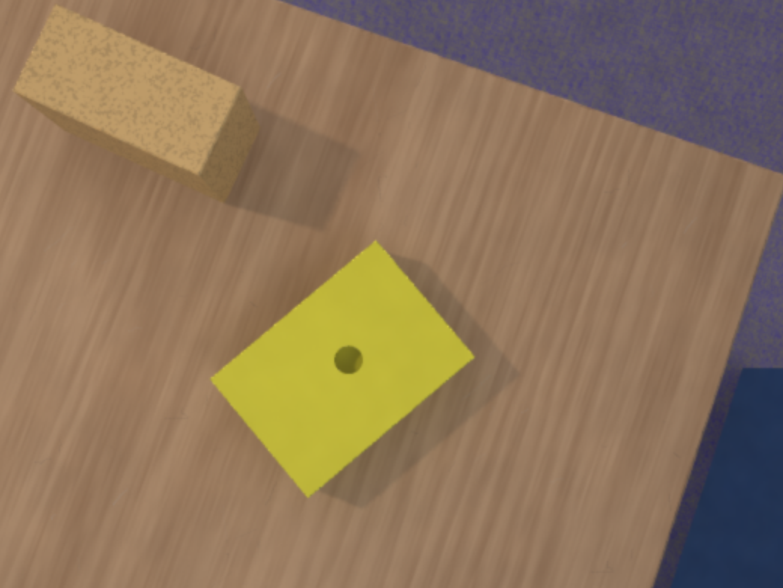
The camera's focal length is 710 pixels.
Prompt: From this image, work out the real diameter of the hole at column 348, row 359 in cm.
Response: 1.4

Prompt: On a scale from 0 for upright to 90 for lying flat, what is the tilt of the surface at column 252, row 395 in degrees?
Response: 90

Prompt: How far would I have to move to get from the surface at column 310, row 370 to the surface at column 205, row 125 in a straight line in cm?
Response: 12.1

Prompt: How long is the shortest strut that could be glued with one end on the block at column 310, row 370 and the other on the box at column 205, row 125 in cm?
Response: 6.9

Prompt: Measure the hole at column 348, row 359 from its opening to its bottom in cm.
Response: 1.0

